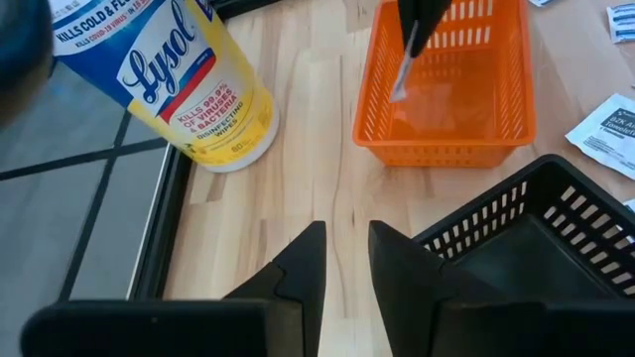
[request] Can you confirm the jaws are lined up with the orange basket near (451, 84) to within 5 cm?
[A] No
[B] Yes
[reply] A
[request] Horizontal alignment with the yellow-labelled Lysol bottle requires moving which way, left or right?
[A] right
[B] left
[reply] B
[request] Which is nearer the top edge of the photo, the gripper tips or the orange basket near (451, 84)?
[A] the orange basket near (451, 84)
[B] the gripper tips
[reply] A
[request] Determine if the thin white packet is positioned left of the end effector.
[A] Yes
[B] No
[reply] B
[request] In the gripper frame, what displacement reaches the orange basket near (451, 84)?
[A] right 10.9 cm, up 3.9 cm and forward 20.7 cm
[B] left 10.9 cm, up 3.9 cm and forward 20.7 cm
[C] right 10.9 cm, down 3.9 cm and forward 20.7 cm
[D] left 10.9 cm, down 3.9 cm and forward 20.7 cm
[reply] A
